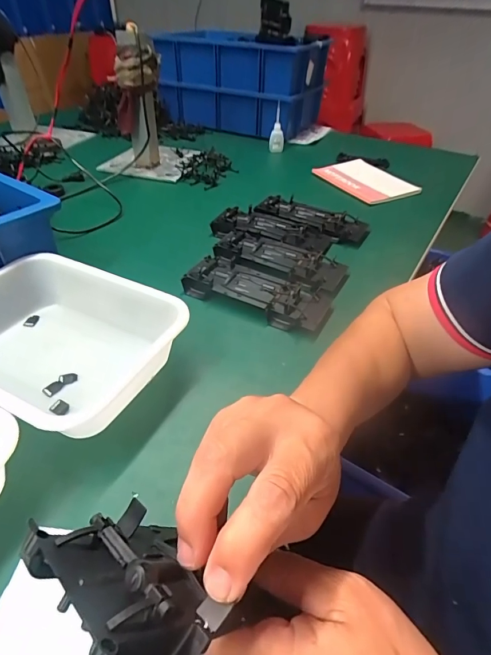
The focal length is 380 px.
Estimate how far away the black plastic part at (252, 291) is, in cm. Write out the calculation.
Endpoints: (188, 270), (327, 320)
Actual size ≈ 19.9 cm
Size in the image = √((327 - 188)² + (320 - 270)²) = 148 px
Depth = focal length × actual size / size in the image = 380 × 19.9 / 148 = 51.1 cm
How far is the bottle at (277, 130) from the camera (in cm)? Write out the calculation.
Endpoints: (279, 100), (273, 153)
Actual size ≈ 13.2 cm
Size in the image = √((279 - 273)² + (153 - 100)²) = 53 px
Depth = focal length × actual size / size in the image = 380 × 13.2 / 53 = 94.6 cm
